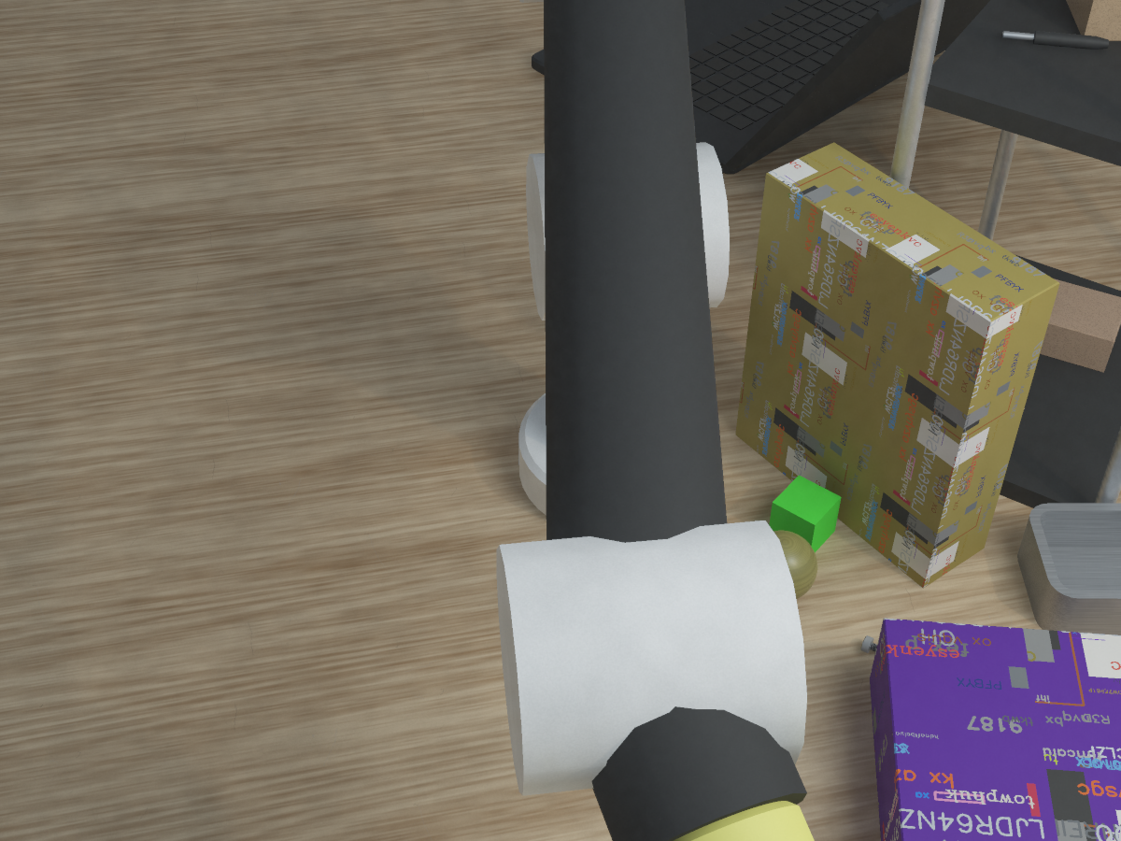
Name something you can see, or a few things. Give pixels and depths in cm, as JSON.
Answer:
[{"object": "plug", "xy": [1060, 39], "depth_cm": 88.5}]

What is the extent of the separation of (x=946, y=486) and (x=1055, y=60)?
248 mm

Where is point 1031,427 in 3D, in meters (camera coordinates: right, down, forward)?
(0.312, 0.005, 1.032)

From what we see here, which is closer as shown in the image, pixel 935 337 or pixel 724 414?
pixel 935 337

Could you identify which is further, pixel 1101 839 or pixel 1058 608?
pixel 1058 608

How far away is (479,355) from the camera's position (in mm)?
1101

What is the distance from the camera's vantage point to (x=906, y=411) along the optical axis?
88.8 centimetres

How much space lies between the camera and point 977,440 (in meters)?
0.874

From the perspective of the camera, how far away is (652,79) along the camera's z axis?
28.26 inches

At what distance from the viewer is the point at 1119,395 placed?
105.6cm

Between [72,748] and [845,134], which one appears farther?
[845,134]

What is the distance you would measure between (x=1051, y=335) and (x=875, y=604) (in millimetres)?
263

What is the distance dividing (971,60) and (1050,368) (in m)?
0.280

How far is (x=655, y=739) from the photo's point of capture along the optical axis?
0.542 m

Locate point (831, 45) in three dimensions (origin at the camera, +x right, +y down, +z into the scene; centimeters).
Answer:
(24.4, -33.7, 140.1)

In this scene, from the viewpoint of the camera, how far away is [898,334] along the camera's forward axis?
86.6 cm

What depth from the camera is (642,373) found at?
0.619 meters

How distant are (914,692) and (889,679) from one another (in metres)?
0.014
